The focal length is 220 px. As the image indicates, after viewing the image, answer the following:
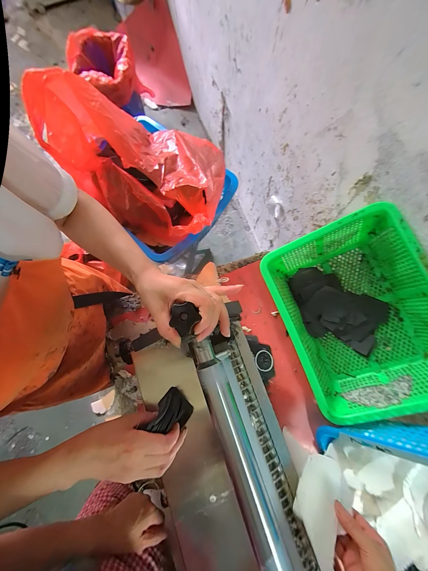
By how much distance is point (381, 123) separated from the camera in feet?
1.34

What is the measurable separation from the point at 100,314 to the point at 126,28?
1.61m

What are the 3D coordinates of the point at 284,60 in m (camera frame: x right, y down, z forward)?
(0.176, -0.561, 0.553)

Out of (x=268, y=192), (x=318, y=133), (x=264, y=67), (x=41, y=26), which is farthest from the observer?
(x=41, y=26)

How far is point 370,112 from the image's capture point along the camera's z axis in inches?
16.59

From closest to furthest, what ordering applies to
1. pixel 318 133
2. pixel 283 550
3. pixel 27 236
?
pixel 27 236
pixel 283 550
pixel 318 133

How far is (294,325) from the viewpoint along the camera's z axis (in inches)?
20.07

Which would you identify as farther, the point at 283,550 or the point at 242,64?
the point at 242,64

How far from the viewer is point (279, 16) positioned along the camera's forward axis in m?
0.49

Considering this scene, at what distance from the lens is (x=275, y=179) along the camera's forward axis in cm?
84.9

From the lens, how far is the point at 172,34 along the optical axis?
104.4cm

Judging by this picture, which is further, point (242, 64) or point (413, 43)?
point (242, 64)

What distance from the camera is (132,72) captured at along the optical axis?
1018 millimetres

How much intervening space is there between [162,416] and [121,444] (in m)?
0.06

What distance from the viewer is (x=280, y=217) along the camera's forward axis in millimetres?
939

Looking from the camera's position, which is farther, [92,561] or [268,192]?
[268,192]

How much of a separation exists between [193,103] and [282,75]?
3.025ft

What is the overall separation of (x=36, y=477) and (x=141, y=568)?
30.0cm

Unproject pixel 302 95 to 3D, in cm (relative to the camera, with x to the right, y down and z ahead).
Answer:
(22.3, -48.1, 56.1)

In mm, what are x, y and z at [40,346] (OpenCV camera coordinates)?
(-194, 68, 248)

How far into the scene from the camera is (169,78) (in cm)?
125.0

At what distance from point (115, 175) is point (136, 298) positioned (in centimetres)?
35.4

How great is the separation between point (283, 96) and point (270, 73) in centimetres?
8.3
